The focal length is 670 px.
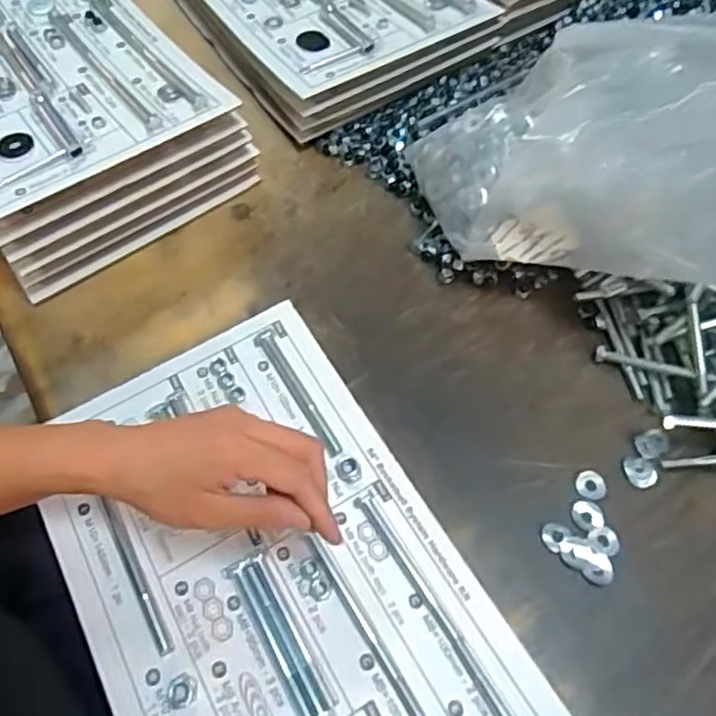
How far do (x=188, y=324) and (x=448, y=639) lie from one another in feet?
0.989

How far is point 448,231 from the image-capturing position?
0.576 m

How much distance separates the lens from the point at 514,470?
534mm

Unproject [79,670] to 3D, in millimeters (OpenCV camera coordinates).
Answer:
(-189, 204, 466)

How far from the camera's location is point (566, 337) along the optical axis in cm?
58.1

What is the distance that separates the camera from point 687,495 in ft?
1.750

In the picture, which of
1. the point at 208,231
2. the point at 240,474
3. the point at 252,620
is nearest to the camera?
the point at 240,474

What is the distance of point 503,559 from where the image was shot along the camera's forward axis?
1.657ft

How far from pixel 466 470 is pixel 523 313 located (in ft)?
0.474

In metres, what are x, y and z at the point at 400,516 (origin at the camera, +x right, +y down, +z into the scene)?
(0.026, 0.108, 0.509)

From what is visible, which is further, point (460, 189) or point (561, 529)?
point (460, 189)

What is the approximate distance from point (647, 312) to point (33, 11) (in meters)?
0.640

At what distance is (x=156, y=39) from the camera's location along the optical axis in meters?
0.604

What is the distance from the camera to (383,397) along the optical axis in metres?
0.554

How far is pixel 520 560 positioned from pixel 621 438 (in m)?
0.125

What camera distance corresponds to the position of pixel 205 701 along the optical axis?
17.70 inches

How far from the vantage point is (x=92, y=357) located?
21.20 inches

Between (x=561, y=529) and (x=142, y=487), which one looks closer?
(x=142, y=487)

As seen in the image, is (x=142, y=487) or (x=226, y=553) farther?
(x=226, y=553)

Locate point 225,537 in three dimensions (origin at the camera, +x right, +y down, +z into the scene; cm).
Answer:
(-9.6, 12.3, 49.1)

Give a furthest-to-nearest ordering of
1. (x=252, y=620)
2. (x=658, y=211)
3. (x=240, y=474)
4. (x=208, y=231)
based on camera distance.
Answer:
(x=208, y=231) > (x=658, y=211) > (x=252, y=620) > (x=240, y=474)

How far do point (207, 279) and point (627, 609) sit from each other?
395 mm

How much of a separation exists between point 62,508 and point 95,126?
0.309 meters
